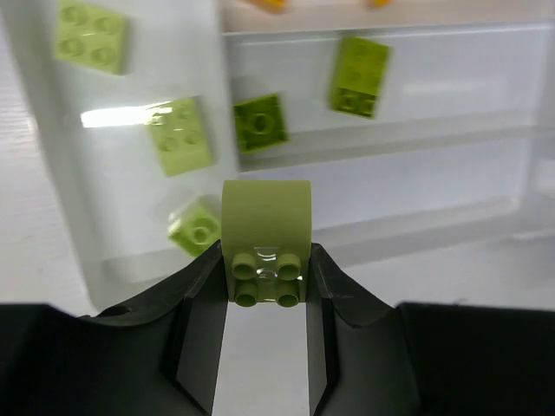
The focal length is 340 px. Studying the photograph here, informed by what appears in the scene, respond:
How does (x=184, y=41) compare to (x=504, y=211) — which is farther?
(x=504, y=211)

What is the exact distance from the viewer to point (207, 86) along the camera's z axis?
223mm

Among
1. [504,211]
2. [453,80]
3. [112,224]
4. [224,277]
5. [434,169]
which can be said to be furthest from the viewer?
[504,211]

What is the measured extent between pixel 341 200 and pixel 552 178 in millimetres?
215

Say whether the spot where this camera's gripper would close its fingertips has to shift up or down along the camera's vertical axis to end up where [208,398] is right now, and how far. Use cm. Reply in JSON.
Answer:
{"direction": "down", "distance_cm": 4.0}

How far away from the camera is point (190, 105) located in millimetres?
207

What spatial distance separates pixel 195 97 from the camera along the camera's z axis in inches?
8.80

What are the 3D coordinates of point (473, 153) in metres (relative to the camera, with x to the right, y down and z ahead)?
(0.166, -0.049, 0.287)

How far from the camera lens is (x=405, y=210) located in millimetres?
290

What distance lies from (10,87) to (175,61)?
0.097 m

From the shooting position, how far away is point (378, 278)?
31.1 cm

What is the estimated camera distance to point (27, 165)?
0.216m

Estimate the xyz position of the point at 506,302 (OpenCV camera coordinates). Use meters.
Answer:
(0.246, 0.099, 0.362)

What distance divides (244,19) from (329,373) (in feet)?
0.697

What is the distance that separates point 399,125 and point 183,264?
0.198 metres

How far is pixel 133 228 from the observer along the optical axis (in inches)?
9.57

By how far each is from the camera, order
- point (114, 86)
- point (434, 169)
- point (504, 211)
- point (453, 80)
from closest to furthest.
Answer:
point (114, 86) → point (453, 80) → point (434, 169) → point (504, 211)

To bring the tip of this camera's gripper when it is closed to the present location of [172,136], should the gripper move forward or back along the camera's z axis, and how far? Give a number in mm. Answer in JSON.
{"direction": "forward", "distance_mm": 61}

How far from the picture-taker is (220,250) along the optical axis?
0.420 feet

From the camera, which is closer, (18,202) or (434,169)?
(18,202)

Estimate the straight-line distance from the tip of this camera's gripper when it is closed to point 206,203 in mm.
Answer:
110

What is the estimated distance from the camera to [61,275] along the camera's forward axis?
244mm

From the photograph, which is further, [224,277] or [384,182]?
[384,182]

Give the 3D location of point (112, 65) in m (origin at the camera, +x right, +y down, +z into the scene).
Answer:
(-0.094, -0.083, 0.192)

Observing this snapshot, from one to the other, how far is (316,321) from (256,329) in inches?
8.65

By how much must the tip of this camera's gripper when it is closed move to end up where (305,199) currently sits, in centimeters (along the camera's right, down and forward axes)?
(1.6, -2.1, -3.0)

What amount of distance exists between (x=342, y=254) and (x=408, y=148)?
0.334 feet
